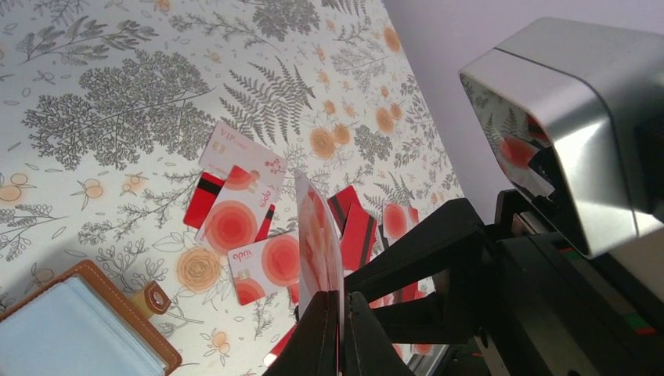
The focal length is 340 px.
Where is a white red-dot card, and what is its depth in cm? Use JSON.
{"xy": [264, 262], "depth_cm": 34.5}
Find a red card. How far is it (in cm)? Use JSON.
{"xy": [358, 239], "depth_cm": 44.1}
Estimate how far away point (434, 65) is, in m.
0.656
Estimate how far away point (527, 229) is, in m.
0.121
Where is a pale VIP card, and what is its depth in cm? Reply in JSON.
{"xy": [231, 150], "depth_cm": 34.5}
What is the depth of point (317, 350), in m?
0.062
